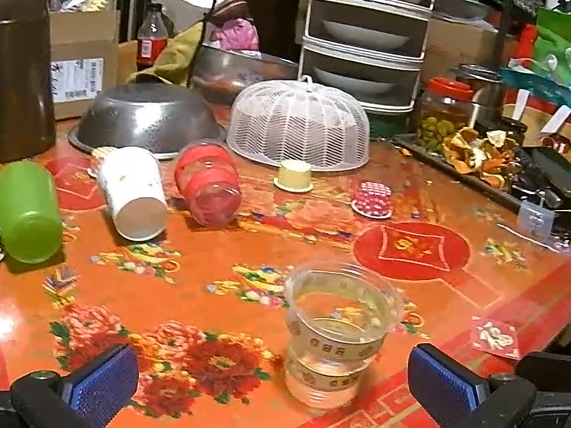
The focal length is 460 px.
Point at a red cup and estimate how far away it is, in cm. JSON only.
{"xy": [209, 182], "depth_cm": 43.8}
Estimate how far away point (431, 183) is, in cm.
67.0
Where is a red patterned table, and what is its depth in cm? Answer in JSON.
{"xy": [414, 249], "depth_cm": 48.9}
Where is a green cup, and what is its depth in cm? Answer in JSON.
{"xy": [25, 212], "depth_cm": 34.6}
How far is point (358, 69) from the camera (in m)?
0.782
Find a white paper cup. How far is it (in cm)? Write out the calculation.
Pixel: (132, 193)
Endpoints: (105, 199), (163, 187)
Size in pixels = sqrt((163 - 105)**2 + (199 - 187)**2) = 59 px
Actual size ~ 5.6 cm
Distance = focal length * actual size / size in pixels = 460 * 5.6 / 59 = 43.7 cm
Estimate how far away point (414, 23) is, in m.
0.734
